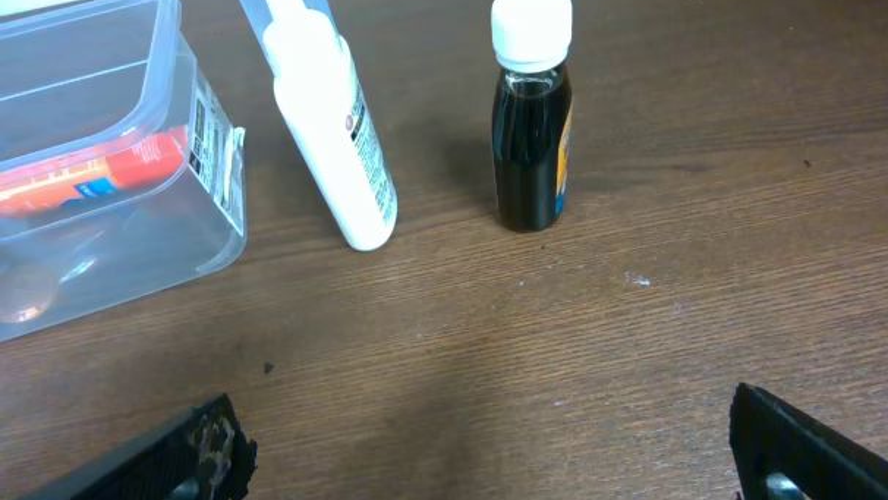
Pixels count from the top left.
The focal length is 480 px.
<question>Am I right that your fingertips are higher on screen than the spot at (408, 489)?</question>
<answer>Yes.</answer>
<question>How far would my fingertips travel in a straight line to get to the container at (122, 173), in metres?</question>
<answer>Roughly 0.182 metres.</answer>
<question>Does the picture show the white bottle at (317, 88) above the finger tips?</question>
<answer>Yes.</answer>
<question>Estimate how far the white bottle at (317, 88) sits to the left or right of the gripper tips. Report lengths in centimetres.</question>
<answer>5.8 centimetres to the left to line up with the white bottle at (317, 88).</answer>
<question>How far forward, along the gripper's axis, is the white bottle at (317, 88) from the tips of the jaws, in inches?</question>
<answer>4.7 inches from the fingertips.</answer>
